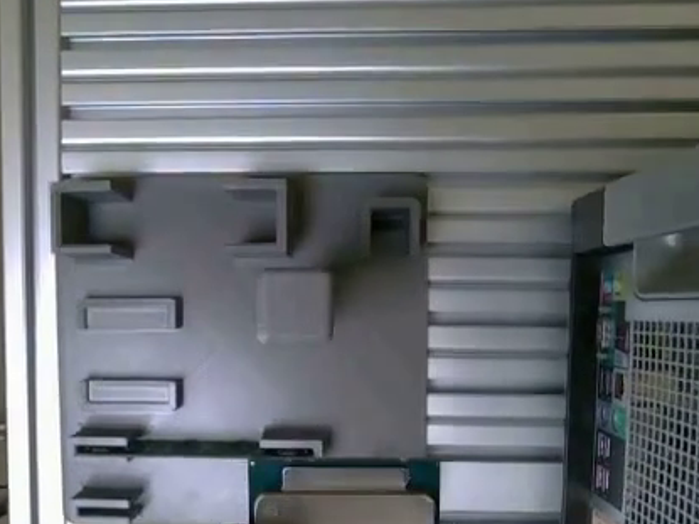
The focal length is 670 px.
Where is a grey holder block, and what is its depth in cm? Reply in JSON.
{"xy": [266, 192], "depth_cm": 34.7}
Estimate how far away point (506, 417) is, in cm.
38.2
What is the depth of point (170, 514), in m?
0.39
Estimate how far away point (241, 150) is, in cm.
38.0
